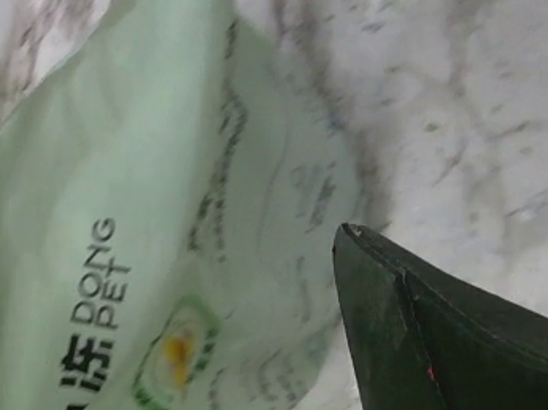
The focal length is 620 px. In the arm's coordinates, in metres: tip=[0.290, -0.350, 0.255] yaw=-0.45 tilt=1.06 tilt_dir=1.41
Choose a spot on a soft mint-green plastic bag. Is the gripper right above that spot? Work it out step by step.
Soft mint-green plastic bag: pixel (150, 213)
Going straight down, the gripper lands at: (314, 236)
Gap right in the picture ≈ -0.024 m
Gap up in the picture ≈ 0.007 m
Picture right, in the arm's axes = (cos(yaw), sin(yaw)) = (cos(-0.45), sin(-0.45)) = (0.900, -0.435)
Picture up, in the arm's axes = (-sin(yaw), cos(yaw)) = (0.435, 0.900)
Move = gap right * picture right + gap up * picture up = -0.024 * (0.900, -0.435) + 0.007 * (0.435, 0.900) = (-0.019, 0.017) m
Goal = tip + move = (0.290, -0.350) + (-0.019, 0.017) = (0.271, -0.333) m
Length of the move = sqrt((-0.019)^2 + 0.017^2) = 0.025 m
Lined up (within 0.02 m)? 0.025 >= 0.02, so no
